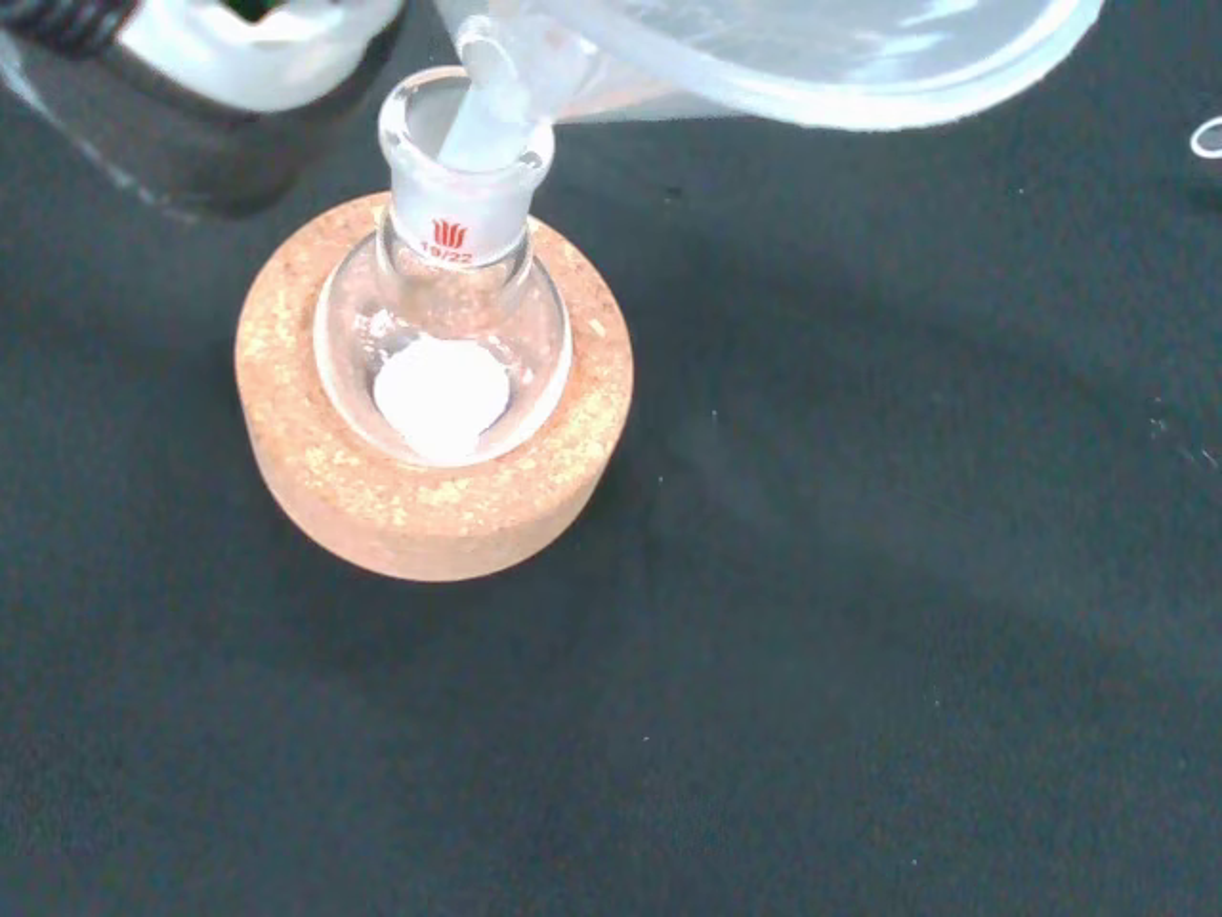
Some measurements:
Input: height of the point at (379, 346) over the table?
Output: 3.8 cm
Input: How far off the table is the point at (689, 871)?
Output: 0.0 cm
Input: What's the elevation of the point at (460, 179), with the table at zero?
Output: 9.5 cm
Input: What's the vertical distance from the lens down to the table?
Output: 24.0 cm
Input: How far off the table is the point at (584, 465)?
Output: 2.7 cm
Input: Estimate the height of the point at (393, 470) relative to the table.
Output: 2.8 cm
